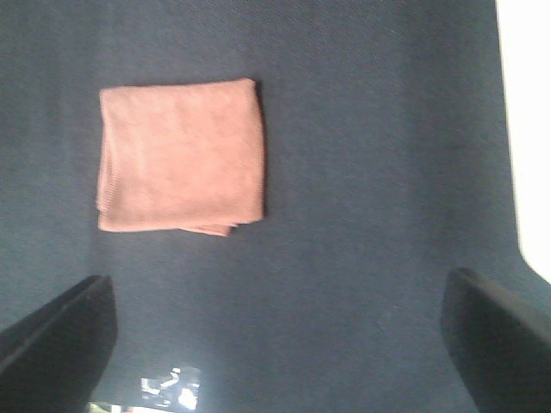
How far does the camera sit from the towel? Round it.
45 cm

